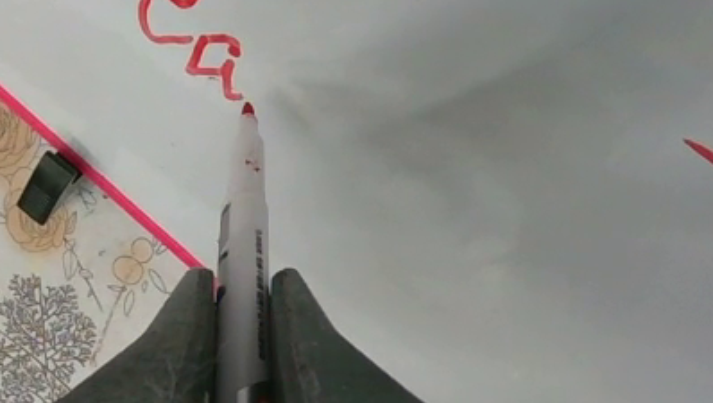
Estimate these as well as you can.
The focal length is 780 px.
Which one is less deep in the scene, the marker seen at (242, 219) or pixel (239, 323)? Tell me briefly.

Pixel (239, 323) is nearer the lens.

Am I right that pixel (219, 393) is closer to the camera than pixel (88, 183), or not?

Yes

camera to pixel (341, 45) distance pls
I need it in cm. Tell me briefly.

Maybe 18.4 centimetres.

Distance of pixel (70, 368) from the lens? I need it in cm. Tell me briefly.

About 30.2 centimetres.

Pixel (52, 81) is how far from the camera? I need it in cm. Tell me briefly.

It's 25.0 centimetres away.

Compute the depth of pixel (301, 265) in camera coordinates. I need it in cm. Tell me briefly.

Looks like 24.4 centimetres.

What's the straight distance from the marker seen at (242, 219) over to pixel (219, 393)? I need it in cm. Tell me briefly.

4.8 centimetres

